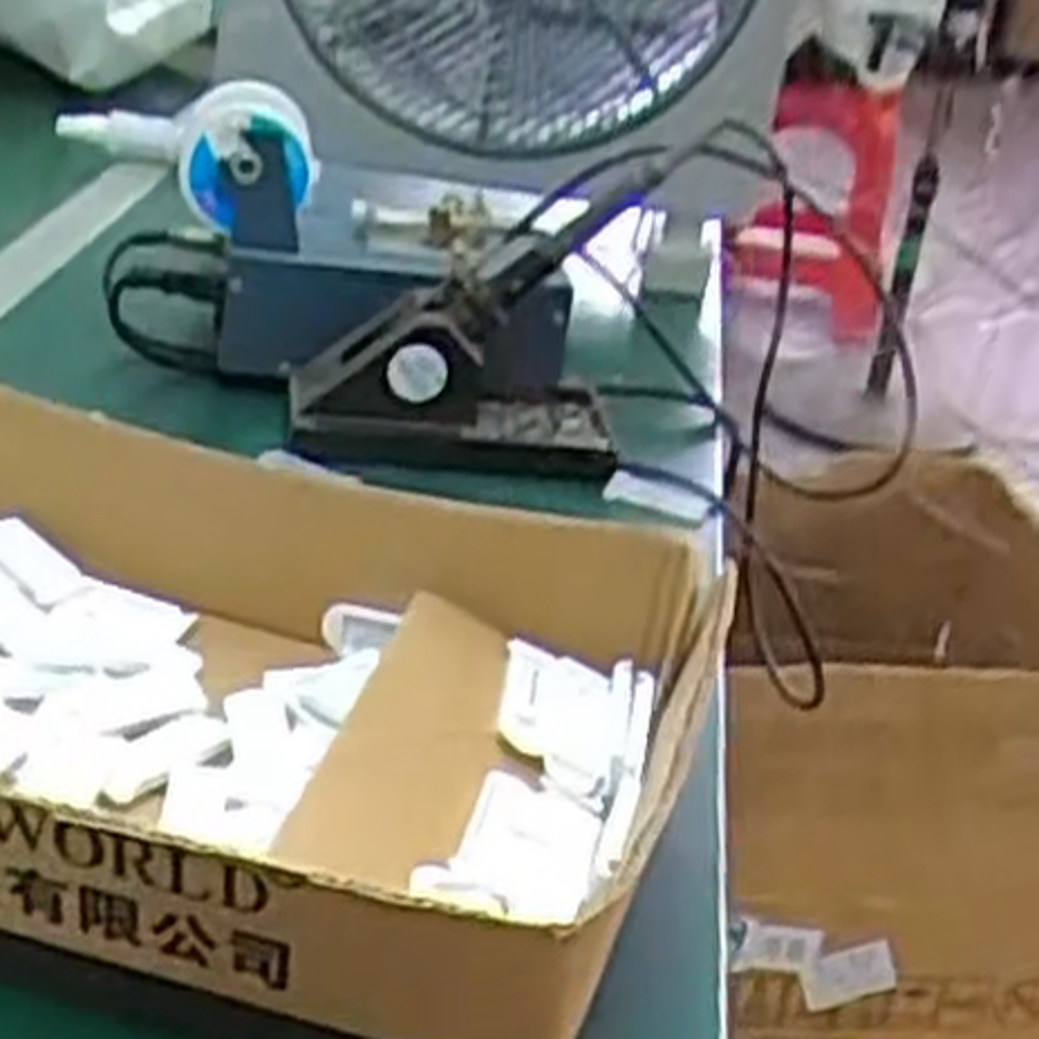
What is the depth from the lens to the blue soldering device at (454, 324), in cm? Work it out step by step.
Edge pixels: (189, 120), (653, 190)
Physical span across the line of sight: about 23.7 cm
Apparent span = sqrt((653 - 189)^2 + (190 - 120)^2) = 469 px
Focal length: about 1770 px
Distance from the camera = focal length * physical span / apparent span = 1770 * 23.7 / 469 = 89.4 cm
